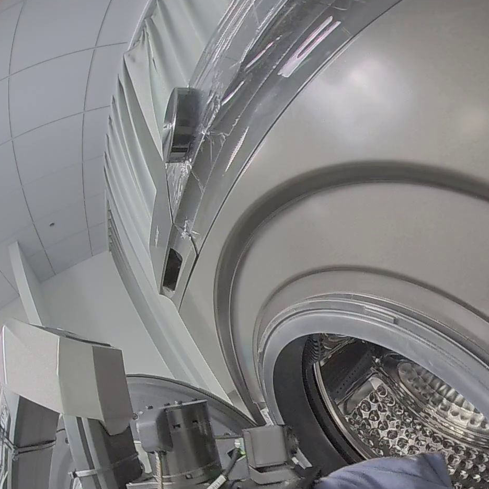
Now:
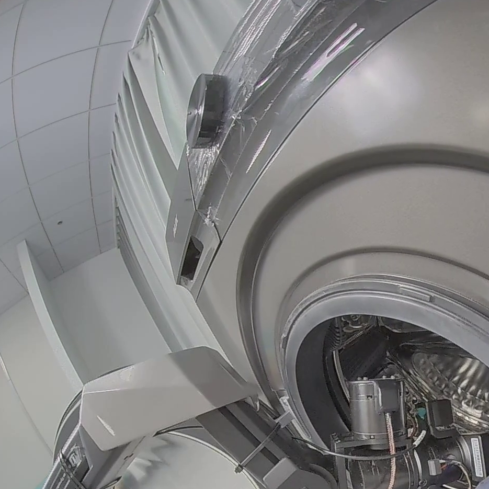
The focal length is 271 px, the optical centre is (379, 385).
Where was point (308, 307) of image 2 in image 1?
[281, 324]
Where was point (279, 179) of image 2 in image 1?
[249, 195]
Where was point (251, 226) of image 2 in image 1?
[225, 241]
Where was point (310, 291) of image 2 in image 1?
[283, 307]
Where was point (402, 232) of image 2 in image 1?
[369, 251]
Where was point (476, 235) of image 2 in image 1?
[442, 255]
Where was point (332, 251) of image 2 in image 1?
[303, 268]
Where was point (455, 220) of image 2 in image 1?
[420, 240]
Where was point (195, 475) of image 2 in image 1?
hidden
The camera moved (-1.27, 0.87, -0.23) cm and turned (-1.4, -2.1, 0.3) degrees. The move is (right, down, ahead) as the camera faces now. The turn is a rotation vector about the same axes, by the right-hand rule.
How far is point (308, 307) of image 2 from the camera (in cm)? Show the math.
In image 1: (281, 324)
Lens distortion: too large to triangulate
Depth: about 20.3 cm
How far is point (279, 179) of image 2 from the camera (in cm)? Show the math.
In image 1: (249, 195)
Lens distortion: too large to triangulate
Depth: about 13.6 cm
